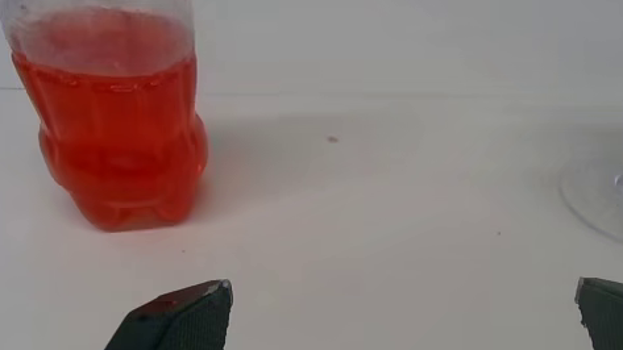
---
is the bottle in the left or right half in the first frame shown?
Left
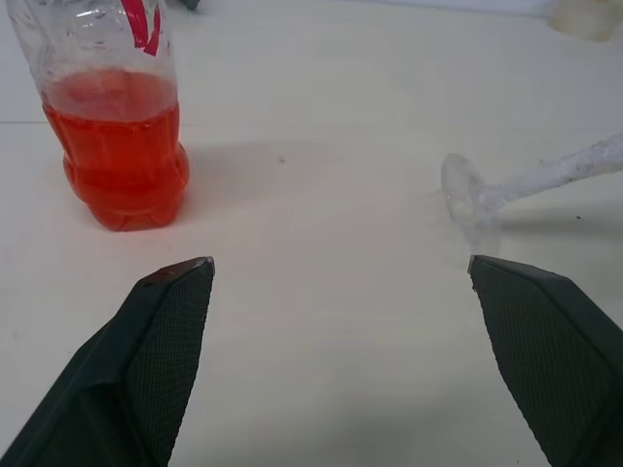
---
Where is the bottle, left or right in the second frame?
Left
